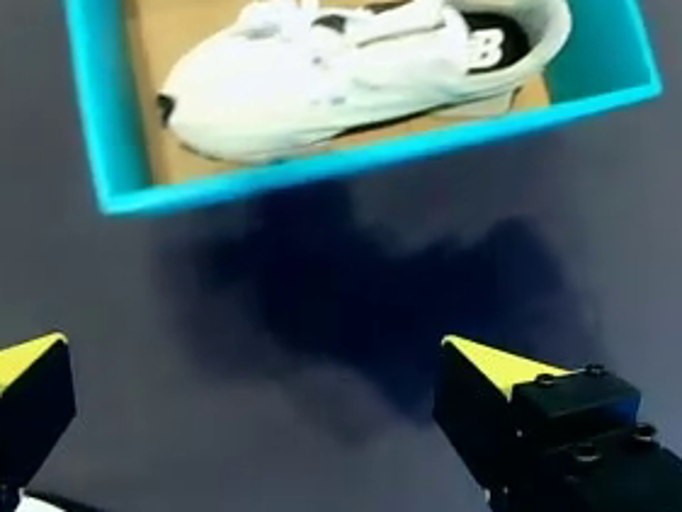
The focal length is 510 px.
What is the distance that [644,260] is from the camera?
474 mm

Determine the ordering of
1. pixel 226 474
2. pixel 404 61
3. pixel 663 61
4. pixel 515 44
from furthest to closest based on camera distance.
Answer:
pixel 663 61 → pixel 226 474 → pixel 515 44 → pixel 404 61

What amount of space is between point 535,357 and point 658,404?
0.215 meters

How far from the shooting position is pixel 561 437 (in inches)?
3.24

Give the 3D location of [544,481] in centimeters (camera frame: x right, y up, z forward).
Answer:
(3.5, -3.9, 7.6)

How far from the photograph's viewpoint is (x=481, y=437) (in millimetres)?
101

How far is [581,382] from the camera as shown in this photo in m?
0.093

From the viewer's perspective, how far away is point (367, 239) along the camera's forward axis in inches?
16.02

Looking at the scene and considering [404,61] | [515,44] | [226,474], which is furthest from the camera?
[226,474]

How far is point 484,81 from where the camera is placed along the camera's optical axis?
31.4cm

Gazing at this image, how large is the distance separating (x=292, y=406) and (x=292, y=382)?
0.070ft

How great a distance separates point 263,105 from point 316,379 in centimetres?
22.2

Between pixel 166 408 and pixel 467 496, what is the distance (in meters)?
0.291

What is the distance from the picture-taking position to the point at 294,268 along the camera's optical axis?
1.302ft

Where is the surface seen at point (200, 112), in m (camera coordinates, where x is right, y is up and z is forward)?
(-0.089, 0.091, 0.308)

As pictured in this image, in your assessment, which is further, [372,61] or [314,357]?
[314,357]

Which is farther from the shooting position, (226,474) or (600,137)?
(600,137)

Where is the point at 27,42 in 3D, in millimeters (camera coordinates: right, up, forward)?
(-255, 169, 334)

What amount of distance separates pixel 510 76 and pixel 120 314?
337 mm

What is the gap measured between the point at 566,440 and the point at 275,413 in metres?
0.347

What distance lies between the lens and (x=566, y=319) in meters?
0.455

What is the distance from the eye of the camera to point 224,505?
15.79 inches

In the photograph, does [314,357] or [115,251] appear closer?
[115,251]
